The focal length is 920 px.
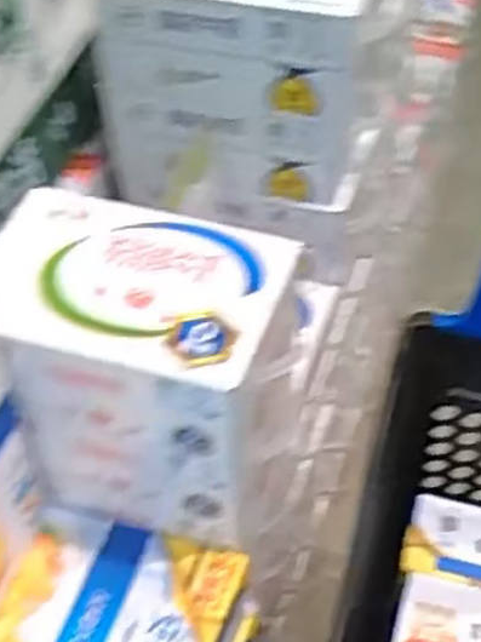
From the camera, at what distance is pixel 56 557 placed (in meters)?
0.947

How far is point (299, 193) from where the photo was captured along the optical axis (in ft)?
3.579

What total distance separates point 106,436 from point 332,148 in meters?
0.416

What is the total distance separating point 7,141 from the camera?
972 millimetres

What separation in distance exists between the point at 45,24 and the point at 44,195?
191 mm

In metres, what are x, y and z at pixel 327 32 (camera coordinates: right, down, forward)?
(0.081, -0.270, 0.931)

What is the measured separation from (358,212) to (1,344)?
21.46 inches

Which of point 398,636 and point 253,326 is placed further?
point 398,636

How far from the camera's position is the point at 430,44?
5.877ft

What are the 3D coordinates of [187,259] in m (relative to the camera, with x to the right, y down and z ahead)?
(-0.049, -0.053, 0.847)

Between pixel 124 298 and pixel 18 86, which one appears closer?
pixel 124 298

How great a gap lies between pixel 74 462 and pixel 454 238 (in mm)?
1286

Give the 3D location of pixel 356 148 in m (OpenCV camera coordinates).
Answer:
(0.129, -0.190, 1.088)

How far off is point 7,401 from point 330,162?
456mm

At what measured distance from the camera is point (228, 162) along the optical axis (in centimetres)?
105.5

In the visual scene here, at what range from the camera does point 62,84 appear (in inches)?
42.25

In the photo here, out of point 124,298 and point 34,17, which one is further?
point 34,17

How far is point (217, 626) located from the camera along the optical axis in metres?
0.878

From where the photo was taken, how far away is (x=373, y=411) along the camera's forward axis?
5.303ft

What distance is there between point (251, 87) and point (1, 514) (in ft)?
1.656

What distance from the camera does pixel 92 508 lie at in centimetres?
97.2
